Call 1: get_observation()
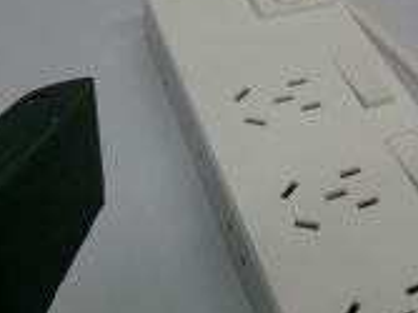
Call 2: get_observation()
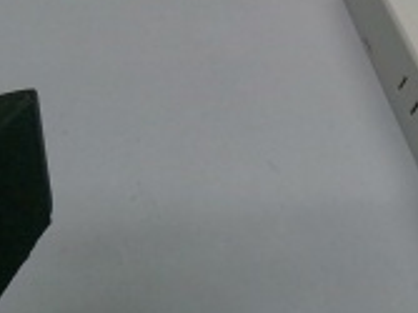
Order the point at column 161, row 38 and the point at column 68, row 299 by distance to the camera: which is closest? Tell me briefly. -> Going with the point at column 68, row 299.
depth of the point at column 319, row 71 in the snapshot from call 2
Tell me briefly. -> Somewhere near 8.6 inches.
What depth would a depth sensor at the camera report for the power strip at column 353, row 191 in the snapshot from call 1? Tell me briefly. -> Looks like 7.2 inches.
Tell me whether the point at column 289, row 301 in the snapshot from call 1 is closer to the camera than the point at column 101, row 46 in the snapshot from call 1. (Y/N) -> Y.
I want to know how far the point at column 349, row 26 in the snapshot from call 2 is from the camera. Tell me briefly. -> Roughly 9.4 inches.
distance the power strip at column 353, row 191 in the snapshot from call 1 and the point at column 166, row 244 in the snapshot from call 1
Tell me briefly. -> About 2.7 inches.
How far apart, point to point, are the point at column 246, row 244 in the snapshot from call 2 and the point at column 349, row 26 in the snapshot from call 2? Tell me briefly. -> Looks like 4.8 inches.
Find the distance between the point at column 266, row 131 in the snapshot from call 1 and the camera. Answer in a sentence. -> It's roughly 7.8 inches from the lens.
